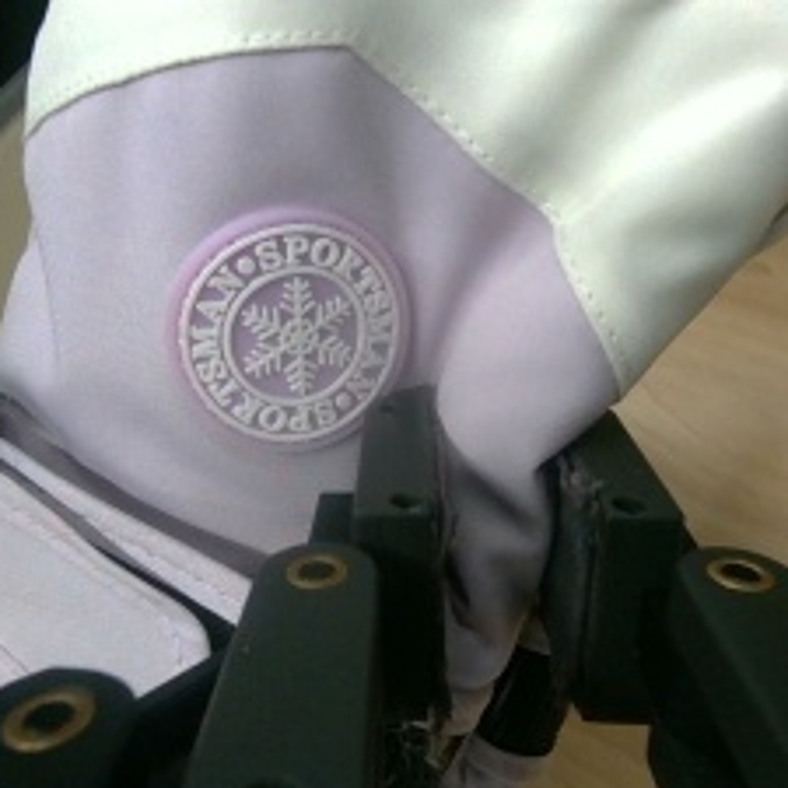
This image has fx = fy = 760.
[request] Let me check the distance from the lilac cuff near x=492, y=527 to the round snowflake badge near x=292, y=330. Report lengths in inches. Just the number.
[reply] 1.3
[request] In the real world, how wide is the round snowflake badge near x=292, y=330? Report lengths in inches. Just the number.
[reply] 0.9
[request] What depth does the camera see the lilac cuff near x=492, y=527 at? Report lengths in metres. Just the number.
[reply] 0.089
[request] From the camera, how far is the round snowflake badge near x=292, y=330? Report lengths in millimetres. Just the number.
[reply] 83
